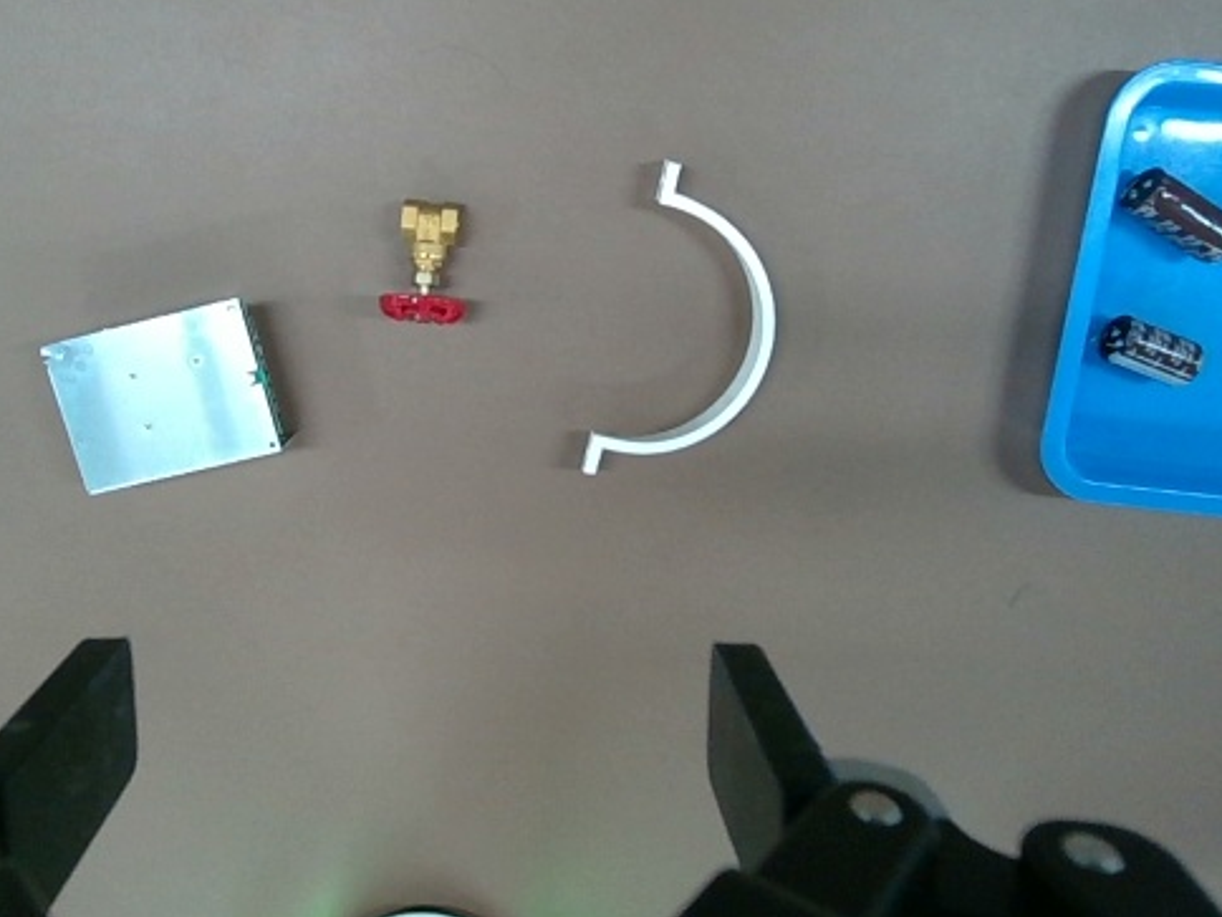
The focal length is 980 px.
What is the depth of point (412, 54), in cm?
59.7
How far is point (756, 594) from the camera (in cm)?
64.4
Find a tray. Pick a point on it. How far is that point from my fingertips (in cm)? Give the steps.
Where the fingertips would meet: pixel (421, 696), depth ≈ 16.4 cm
Tray: pixel (1180, 466), depth ≈ 61.5 cm
Ahead = object depth - fingertip depth = 61.5 - 16.4 = 45.1 cm
Right of the fingertips ≈ 45.3 cm
Down from the fingertips ≈ 2.6 cm
Distance = √(ahead² + right² + down²) = √(45.1² + 45.3² + 2.6²) = 64.0 cm
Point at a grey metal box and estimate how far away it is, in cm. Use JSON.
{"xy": [162, 392], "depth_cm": 59.9}
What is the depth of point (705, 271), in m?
0.611
